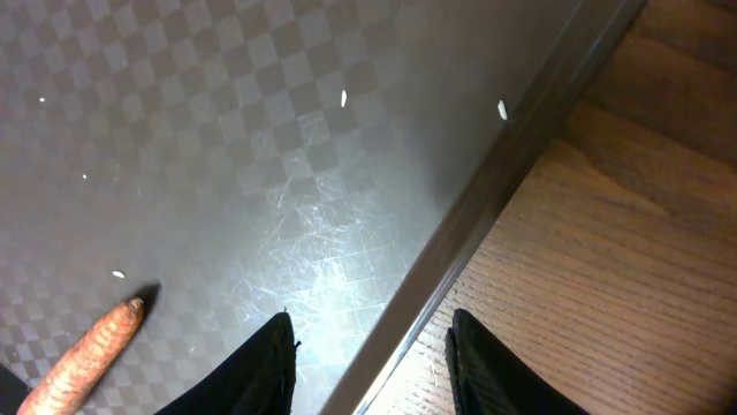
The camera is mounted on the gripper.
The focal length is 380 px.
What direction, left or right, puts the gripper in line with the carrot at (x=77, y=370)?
left
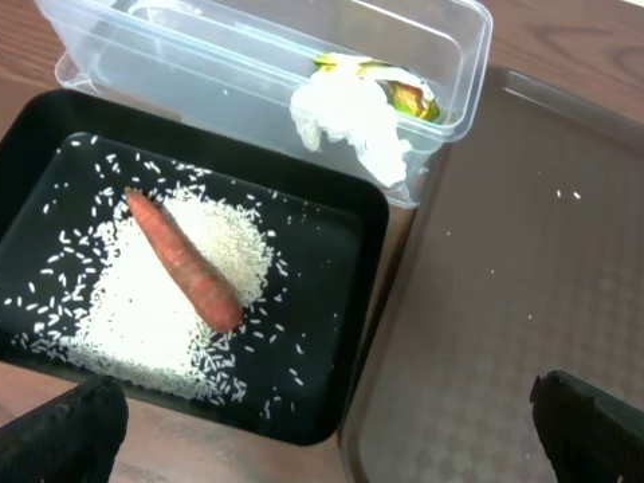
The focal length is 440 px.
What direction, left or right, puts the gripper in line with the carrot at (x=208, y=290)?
left
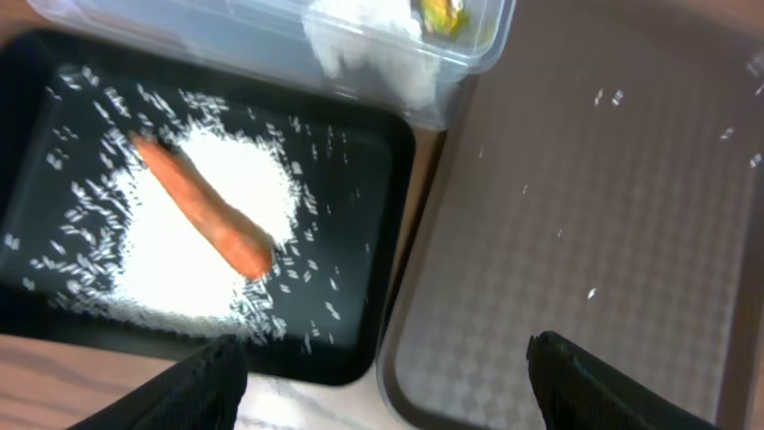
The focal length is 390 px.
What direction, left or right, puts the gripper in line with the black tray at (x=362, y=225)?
left
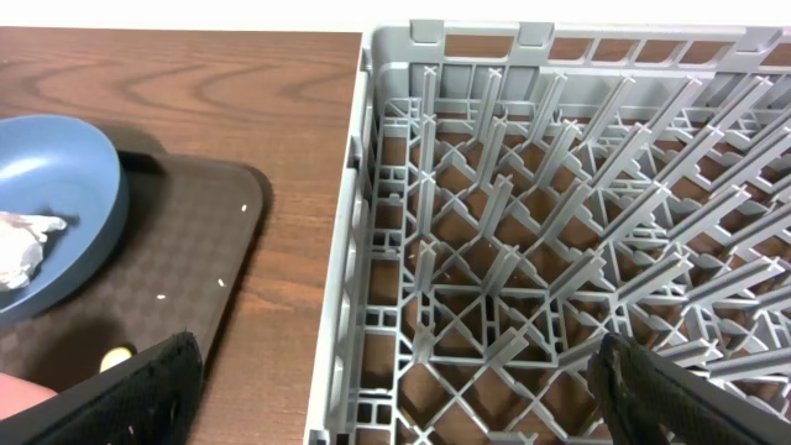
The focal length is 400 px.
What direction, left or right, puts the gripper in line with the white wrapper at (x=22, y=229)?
left
